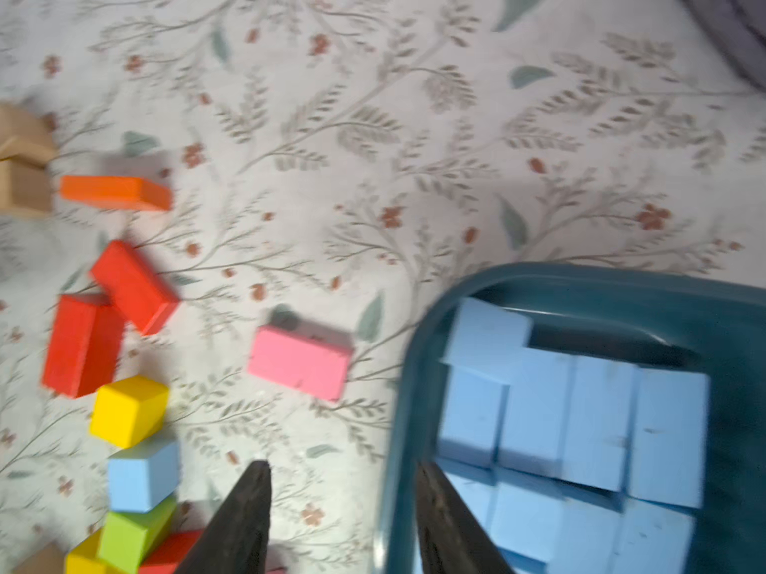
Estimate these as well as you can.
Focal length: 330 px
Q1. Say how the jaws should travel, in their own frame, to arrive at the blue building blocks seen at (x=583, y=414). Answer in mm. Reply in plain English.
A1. It's 119 millimetres to the right, 38 millimetres down and 63 millimetres forward.

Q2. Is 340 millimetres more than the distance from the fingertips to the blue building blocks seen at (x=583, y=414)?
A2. Yes

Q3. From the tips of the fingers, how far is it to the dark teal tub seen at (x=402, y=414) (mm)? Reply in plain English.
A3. Distance from the fingertips to the dark teal tub seen at (x=402, y=414): 48 millimetres.

